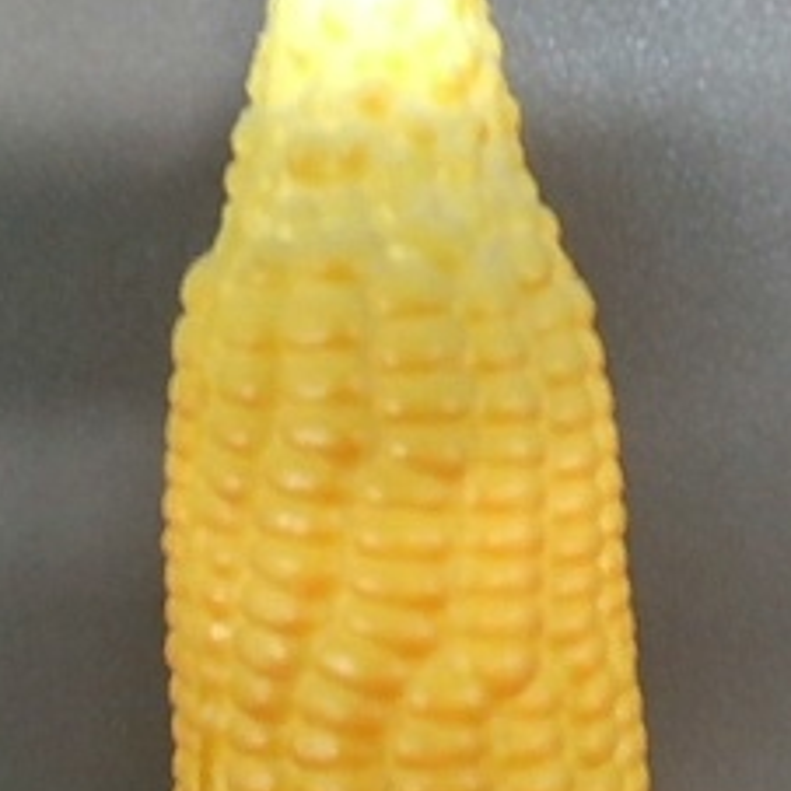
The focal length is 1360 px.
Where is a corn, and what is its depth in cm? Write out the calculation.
Position in the image: (411, 761)
Edge pixels: (169, 611), (626, 585)
Apparent size = √((626 - 169)² + (611 - 585)²) = 458 px
Real size ≈ 4.2 cm
Distance = focal length · real size / apparent size = 1360 · 4.2 / 458 = 12.5 cm
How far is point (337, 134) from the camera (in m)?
0.114
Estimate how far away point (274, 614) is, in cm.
11.5
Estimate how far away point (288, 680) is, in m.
0.116
